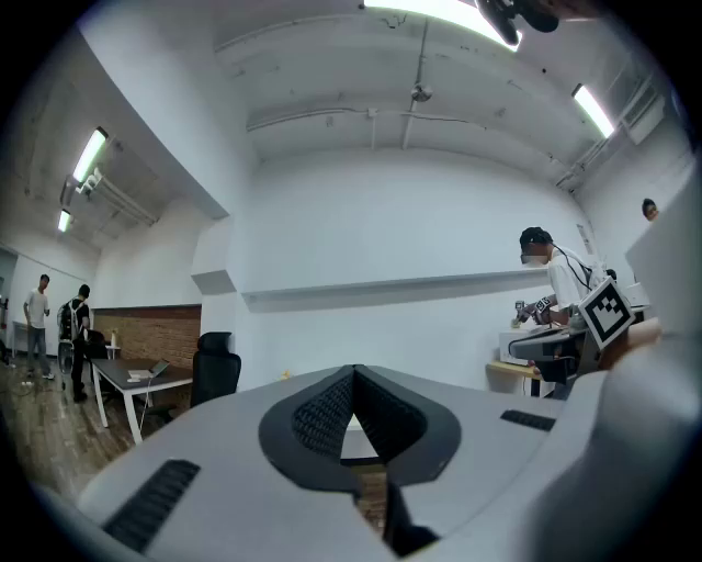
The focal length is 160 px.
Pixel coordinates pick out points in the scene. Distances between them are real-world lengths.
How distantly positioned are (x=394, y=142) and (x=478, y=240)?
1.376 m

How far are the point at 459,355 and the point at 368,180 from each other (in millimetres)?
1718

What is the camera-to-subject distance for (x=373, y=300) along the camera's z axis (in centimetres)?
127.3

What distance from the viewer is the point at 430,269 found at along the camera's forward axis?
1.152 metres

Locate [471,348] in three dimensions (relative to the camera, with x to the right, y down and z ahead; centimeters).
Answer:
(98.0, 55.1, 113.2)

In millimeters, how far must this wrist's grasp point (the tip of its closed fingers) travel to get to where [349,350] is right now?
1168

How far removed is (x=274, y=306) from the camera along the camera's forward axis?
4.227 feet

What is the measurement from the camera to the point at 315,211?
4.369 feet

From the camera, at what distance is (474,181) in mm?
1399

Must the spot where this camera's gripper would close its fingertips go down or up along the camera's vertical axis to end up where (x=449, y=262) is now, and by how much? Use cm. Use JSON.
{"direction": "up", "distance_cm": 19.7}

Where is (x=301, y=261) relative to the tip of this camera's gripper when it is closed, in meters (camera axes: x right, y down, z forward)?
(-0.387, -0.202, 1.098)

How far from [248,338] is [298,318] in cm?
46.0

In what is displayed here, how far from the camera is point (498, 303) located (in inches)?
47.81

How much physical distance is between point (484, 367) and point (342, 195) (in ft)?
6.312

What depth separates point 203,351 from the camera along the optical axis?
0.920 m

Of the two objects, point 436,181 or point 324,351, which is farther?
point 436,181

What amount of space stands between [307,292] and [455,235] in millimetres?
1311

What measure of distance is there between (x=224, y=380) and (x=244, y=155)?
201.7 centimetres

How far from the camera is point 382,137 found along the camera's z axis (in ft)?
4.709

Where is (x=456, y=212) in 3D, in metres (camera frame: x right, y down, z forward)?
(0.950, -0.625, 1.285)

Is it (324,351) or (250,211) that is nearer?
(324,351)

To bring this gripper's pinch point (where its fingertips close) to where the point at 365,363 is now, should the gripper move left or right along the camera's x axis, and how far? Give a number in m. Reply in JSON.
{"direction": "right", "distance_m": 0.098}

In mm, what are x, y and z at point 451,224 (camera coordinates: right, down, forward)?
(852, -489, 1250)

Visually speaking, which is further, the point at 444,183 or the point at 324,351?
the point at 444,183

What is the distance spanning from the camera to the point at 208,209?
107.3 centimetres
